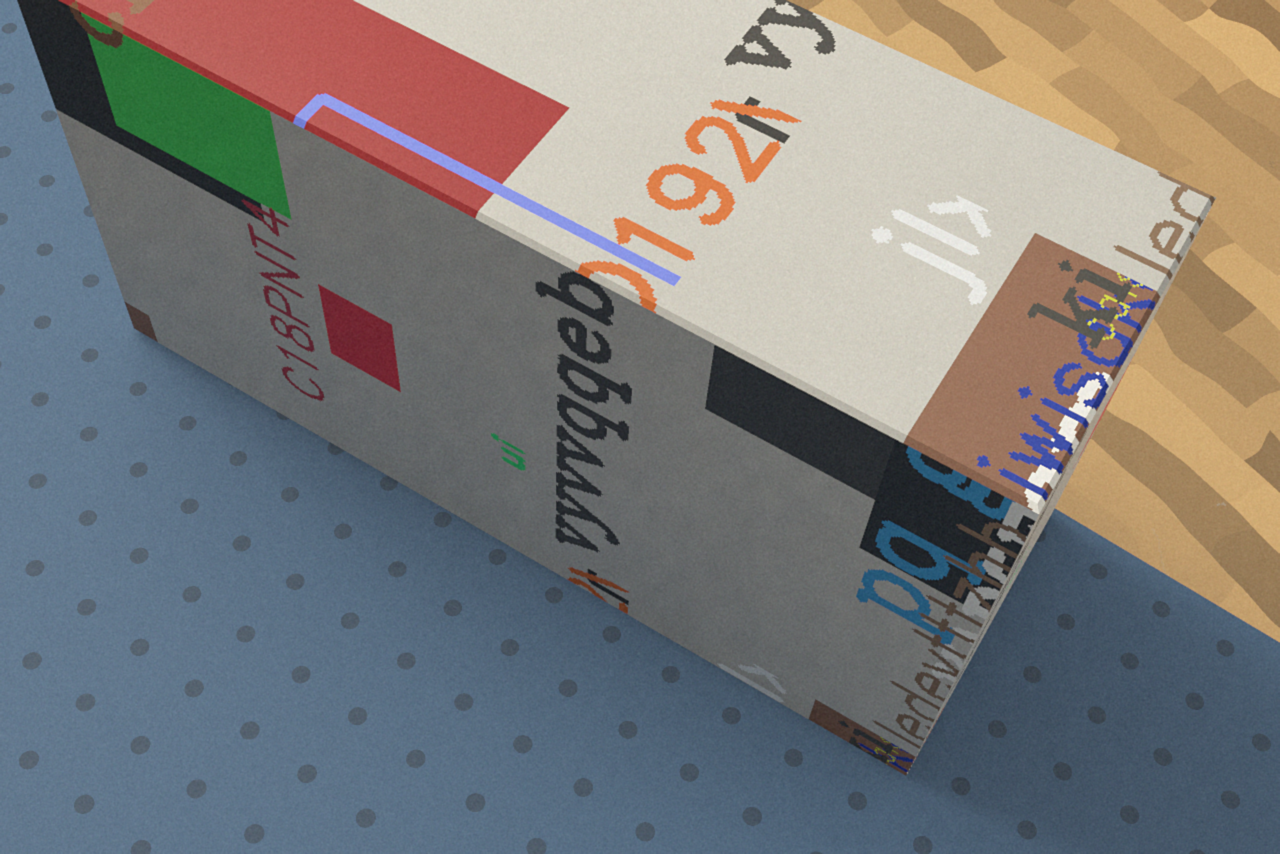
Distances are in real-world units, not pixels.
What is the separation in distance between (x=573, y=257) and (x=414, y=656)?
0.098 m

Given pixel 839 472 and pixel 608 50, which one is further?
pixel 608 50

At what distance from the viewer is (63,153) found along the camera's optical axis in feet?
1.152

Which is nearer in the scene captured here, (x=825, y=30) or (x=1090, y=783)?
(x=825, y=30)

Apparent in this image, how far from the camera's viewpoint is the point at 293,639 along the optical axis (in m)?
0.294

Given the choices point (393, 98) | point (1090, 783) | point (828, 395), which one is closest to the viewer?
point (828, 395)

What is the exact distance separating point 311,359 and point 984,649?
131 mm

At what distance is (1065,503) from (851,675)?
0.236 feet

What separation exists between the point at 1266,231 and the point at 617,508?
17.1 centimetres

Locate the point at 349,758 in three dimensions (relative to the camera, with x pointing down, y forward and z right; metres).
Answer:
(0.056, 0.283, -0.049)

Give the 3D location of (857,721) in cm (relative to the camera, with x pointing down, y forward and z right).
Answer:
(4.9, 28.0, 3.7)

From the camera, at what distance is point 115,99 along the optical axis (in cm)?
26.1

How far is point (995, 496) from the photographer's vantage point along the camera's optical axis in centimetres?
21.0

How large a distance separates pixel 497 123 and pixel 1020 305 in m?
0.078

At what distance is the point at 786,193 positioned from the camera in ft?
0.765

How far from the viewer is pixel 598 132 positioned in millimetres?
238

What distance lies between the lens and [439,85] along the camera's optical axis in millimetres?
241

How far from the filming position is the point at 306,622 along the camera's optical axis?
296mm

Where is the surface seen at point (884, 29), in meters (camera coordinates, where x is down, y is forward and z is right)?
(-0.091, 0.383, 0.056)

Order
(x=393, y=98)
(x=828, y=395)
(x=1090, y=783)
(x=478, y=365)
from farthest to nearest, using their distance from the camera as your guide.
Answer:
(x=1090, y=783) > (x=478, y=365) > (x=393, y=98) > (x=828, y=395)

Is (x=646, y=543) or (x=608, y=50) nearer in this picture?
(x=608, y=50)

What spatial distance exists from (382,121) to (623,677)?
109 millimetres

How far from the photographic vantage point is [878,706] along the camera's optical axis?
0.271 metres
